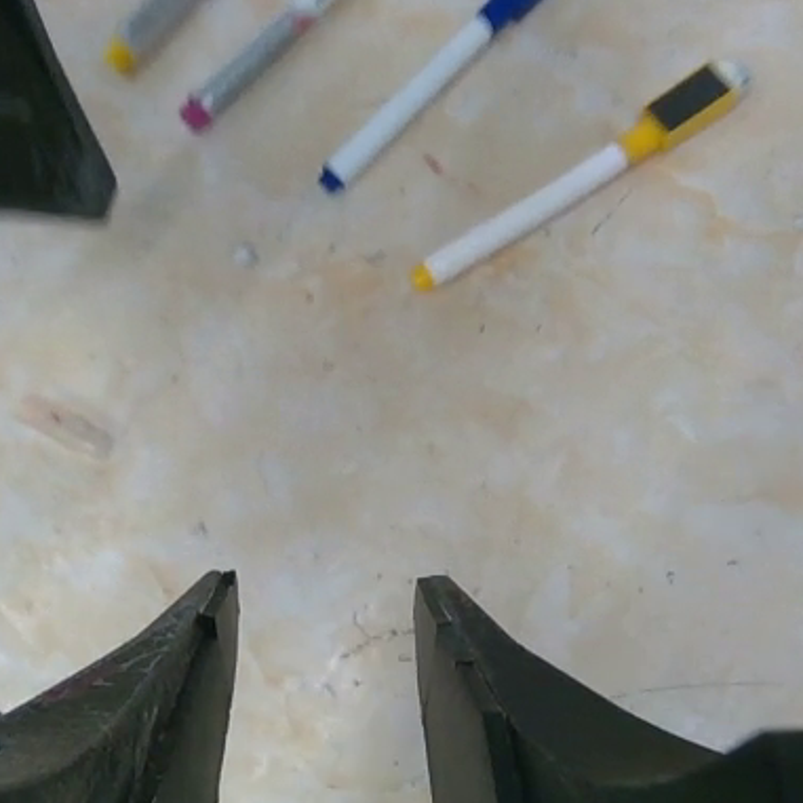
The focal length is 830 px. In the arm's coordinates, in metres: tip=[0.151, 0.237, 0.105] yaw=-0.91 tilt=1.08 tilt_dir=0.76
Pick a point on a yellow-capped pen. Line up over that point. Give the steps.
Yellow-capped pen: at (688, 108)
Spot straight below the gripper: (393, 607)
Error right in the picture ≈ 0.089 m
Error up in the picture ≈ 0.141 m
Picture right, in the arm's axes = (cos(yaw), sin(yaw)) = (cos(-0.91), sin(-0.91)) = (0.614, -0.790)
Picture up, in the arm's axes = (-sin(yaw), cos(yaw)) = (0.790, 0.614)
Move = error right × picture right + error up × picture up = 0.089 × (0.614, -0.790) + 0.141 × (0.790, 0.614) = (0.166, 0.016) m
New position = tip + move = (0.151, 0.237) + (0.166, 0.016) = (0.317, 0.253) m
Distance to move = √(0.166² + 0.016²) = 0.167 m
Lined up before moving (within 0.02 m)? 0.167 ≥ 0.02, so no
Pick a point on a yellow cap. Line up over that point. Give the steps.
Yellow cap: at (116, 55)
Spot straight below the gripper: (393, 607)
Error right in the picture ≈ -0.092 m
Error up in the picture ≈ 0.187 m
Picture right, in the arm's axes = (cos(yaw), sin(yaw)) = (cos(-0.91), sin(-0.91)) = (0.614, -0.790)
Picture up, in the arm's axes = (-sin(yaw), cos(yaw)) = (0.790, 0.614)
Move = error right × picture right + error up × picture up = -0.092 × (0.614, -0.790) + 0.187 × (0.790, 0.614) = (0.091, 0.187) m
New position = tip + move = (0.151, 0.237) + (0.091, 0.187) = (0.242, 0.424) m
Distance to move = √(0.091² + 0.187²) = 0.208 m
Lined up before moving (within 0.02 m)? 0.208 ≥ 0.02, so no
